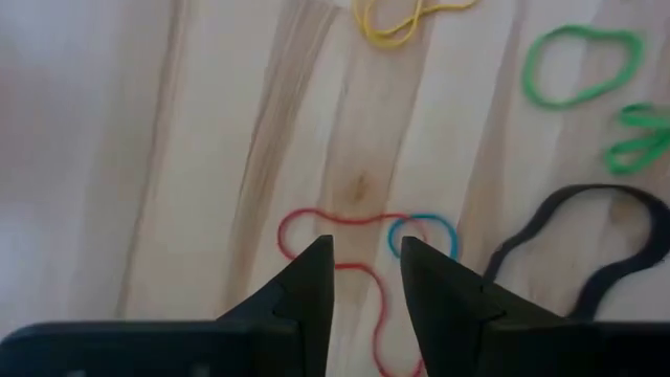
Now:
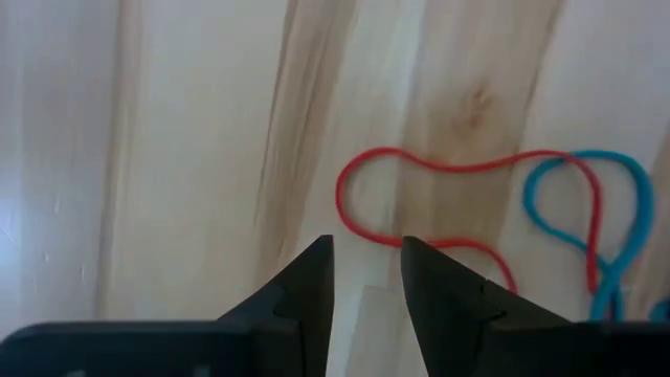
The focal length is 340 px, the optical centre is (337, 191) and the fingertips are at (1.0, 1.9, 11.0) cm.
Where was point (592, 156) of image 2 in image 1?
[423, 217]
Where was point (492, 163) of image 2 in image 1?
[369, 219]
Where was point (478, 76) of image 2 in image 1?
[361, 171]
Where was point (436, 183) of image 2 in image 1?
[337, 230]
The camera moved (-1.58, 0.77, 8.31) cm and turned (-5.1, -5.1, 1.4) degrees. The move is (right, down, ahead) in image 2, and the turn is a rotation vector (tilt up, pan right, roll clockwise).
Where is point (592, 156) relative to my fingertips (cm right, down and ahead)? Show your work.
Match in image 1: (423, 217)
Lens distortion: small
Without the rotation = (423, 217) rotated by (5.1, 5.1, -1.4) degrees = (456, 184)
Parallax in x = 456 - 592 = -136 px
Pixels from centre = 456 - 337 = 119 px
Depth = (focal length * move right - pixels from centre * move ahead) / parallax = (340 * (-1.58) - 119 * 8.31) / (-136) = (-537.2 - 988.89) / (-136) = -1526.09 / (-136) = 11.2 cm
Right of the camera = (x - centre x) * depth / focal length = (592 - 337) * 11.2 / 340 = 8.4 cm
Down from the camera = (y - centre y) * depth / focal length = (156 - 191) * 11.2 / 340 = -1.2 cm
Offset = (right, down, depth) - fingertips = (8.4, -1.2, 11.2) - (1.0, 1.9, 11.0) = (7.4, -3.1, 0.2) cm
Would the fingertips close on that exact spot? no
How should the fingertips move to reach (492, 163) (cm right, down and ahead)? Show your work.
Match in image 1: (369, 219)
Lens distortion: small
Without the rotation = (369, 219) rotated by (5.1, 5.1, -1.4) degrees = (400, 188)
Parallax in x = 400 - 492 = -92 px
Pixels from centre = 400 - 337 = 63 px
Depth = (focal length * move right - pixels from centre * move ahead) / parallax = (340 * (-1.58) - 63 * 8.31) / (-92) = (-537.2 - 523.53) / (-92) = -1060.73 / (-92) = 11.5 cm
Right of the camera = (x - centre x) * depth / focal length = (492 - 337) * 11.5 / 340 = 5.2 cm
Down from the camera = (y - centre y) * depth / focal length = (163 - 191) * 11.5 / 340 = -0.9 cm
Offset = (right, down, depth) - fingertips = (5.2, -0.9, 11.5) - (1.0, 1.9, 11.0) = (4.2, -2.8, 0.5) cm
Would the fingertips close on that exact spot? no
